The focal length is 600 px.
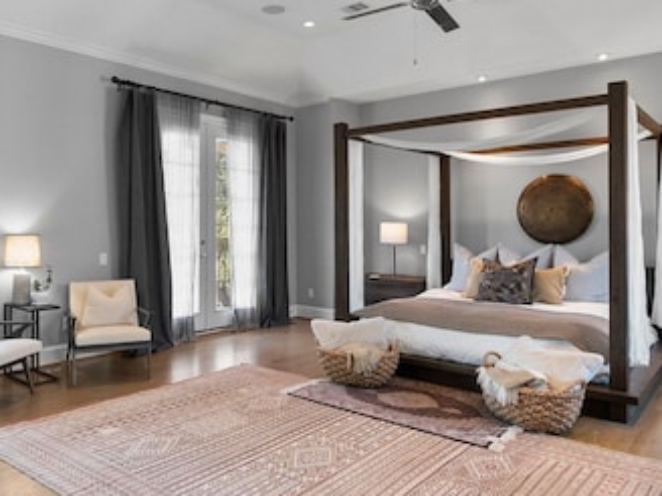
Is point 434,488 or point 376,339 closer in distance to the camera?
point 434,488

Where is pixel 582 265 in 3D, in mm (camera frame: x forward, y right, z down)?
(5933, 2383, 151)

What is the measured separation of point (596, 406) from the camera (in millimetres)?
4117

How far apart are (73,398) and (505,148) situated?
4.80 metres

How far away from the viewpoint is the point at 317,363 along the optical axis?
5.59m

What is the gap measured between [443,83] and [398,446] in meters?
4.79

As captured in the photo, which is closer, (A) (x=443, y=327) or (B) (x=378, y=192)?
(A) (x=443, y=327)

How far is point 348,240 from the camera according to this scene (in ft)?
18.0

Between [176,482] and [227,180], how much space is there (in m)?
4.60

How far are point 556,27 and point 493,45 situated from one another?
642 millimetres

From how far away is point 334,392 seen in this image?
4544 mm

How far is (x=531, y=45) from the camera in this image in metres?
6.08

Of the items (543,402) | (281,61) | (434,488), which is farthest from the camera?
(281,61)

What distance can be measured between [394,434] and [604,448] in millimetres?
1178

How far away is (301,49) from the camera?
7.10m

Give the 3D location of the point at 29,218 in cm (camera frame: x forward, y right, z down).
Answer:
(513, -271, -26)

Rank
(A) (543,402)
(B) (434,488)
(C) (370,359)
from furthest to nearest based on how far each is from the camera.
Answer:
(C) (370,359) > (A) (543,402) > (B) (434,488)

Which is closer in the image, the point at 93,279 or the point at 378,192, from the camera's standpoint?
the point at 93,279

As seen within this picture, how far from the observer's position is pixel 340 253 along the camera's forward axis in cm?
547

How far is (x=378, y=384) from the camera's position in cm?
466

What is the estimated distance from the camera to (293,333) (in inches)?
278

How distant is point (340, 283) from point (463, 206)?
234 centimetres

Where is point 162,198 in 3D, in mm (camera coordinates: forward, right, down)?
(6047, -1761, -518)
